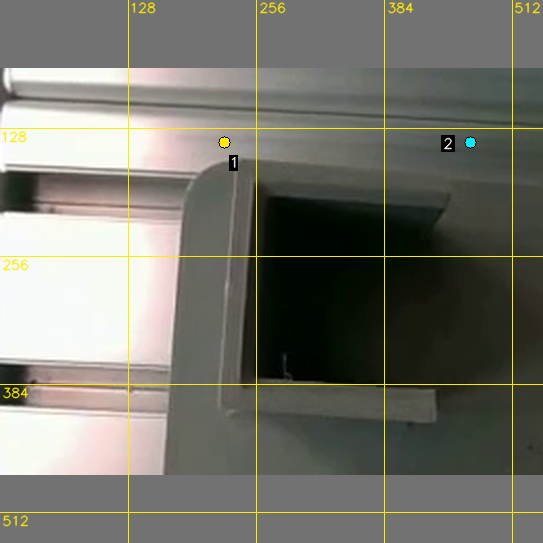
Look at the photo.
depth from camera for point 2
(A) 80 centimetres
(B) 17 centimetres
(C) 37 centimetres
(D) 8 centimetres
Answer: B
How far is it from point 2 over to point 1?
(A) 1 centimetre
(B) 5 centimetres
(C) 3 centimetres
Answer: B
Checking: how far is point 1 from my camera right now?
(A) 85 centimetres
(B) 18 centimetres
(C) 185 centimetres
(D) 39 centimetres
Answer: B
